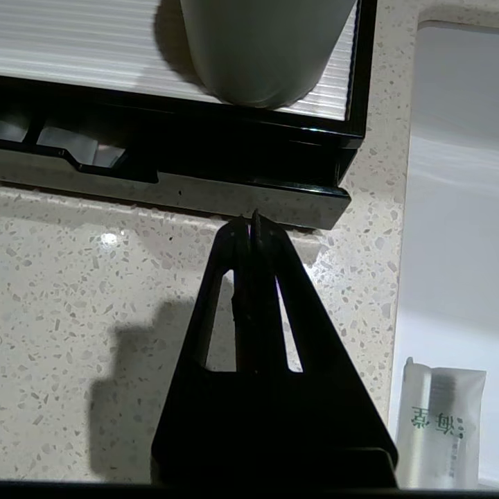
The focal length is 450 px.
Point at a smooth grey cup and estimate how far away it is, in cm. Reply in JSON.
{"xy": [259, 40], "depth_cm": 15.1}
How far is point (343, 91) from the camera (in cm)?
19.3
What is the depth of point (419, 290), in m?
0.38
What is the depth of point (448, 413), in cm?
20.7
